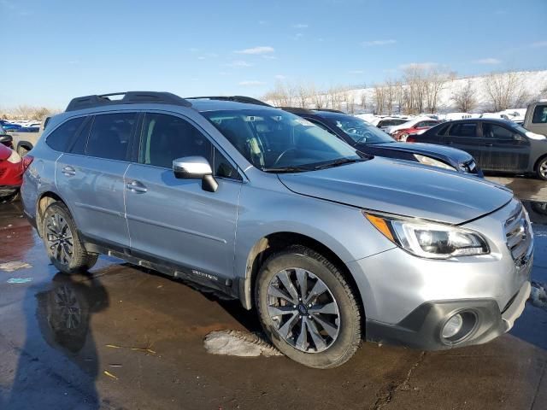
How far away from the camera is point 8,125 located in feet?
97.6

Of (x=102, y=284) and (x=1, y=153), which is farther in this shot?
(x=1, y=153)

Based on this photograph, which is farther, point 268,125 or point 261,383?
point 268,125

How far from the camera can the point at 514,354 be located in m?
3.14

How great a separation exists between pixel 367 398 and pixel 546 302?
7.08 ft

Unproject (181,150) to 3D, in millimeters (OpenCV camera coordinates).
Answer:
(-749, -442, 3699)

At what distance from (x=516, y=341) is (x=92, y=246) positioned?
12.5 feet

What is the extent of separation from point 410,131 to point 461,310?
58.5ft

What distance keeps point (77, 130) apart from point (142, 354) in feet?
8.50

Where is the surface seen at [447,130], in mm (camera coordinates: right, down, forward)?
(4677, -2011, 12203)

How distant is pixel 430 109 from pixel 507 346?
65.8m

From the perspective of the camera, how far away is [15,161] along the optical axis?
29.6 feet

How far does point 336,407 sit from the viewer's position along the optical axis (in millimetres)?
2643

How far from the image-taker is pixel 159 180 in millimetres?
3680

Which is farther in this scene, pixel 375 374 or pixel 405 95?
pixel 405 95

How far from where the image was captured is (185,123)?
373cm

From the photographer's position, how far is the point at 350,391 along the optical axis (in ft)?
9.17

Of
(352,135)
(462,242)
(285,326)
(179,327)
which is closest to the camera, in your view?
(462,242)

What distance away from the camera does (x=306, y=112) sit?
26.1ft

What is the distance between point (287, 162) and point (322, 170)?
30cm

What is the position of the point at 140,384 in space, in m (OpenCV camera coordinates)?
(-0.85, 1.16, 2.91)

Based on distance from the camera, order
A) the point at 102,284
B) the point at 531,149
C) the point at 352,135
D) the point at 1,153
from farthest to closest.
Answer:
the point at 531,149, the point at 1,153, the point at 352,135, the point at 102,284

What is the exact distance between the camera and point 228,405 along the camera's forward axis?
270 cm
